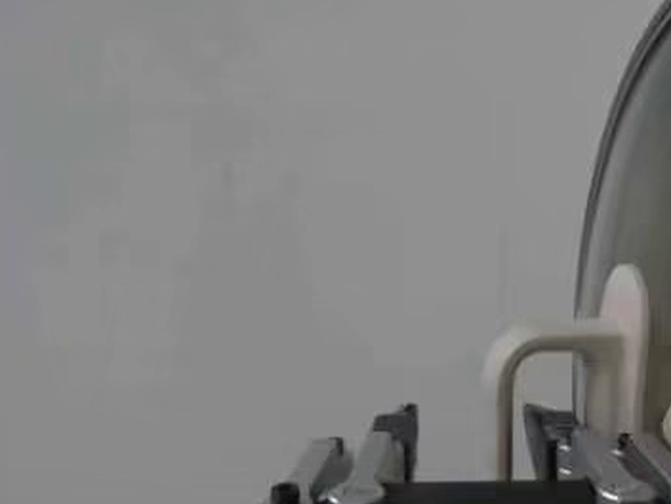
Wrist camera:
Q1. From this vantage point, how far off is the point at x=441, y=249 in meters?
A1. 0.489 m.

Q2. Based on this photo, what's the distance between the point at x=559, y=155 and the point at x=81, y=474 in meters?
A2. 0.455 m.

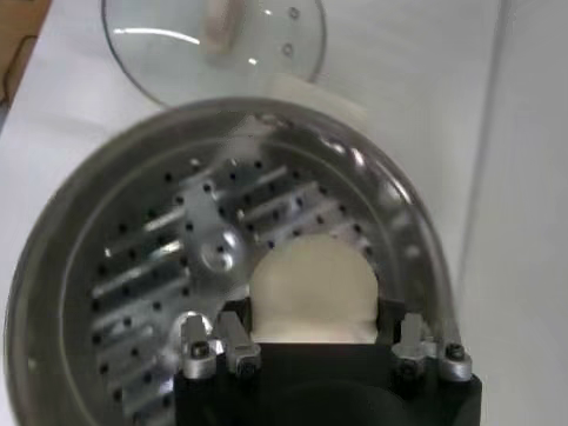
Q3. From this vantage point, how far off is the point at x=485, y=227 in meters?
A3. 0.522 m.

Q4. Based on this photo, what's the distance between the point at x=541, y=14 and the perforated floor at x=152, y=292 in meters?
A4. 0.614 m.

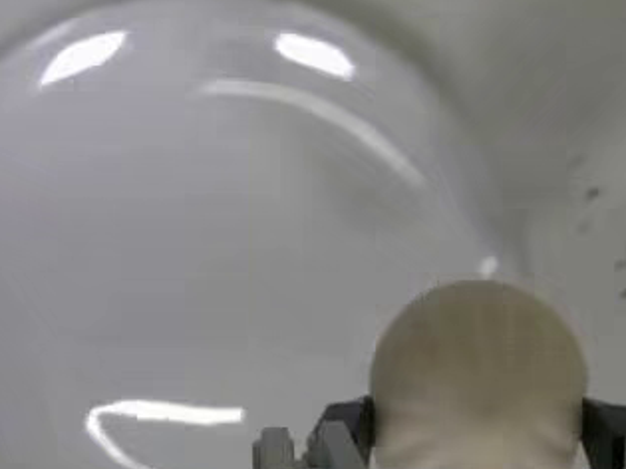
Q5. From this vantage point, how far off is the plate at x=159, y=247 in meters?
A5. 0.375 m.

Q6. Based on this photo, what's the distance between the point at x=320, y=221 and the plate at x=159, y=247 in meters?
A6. 0.087 m.

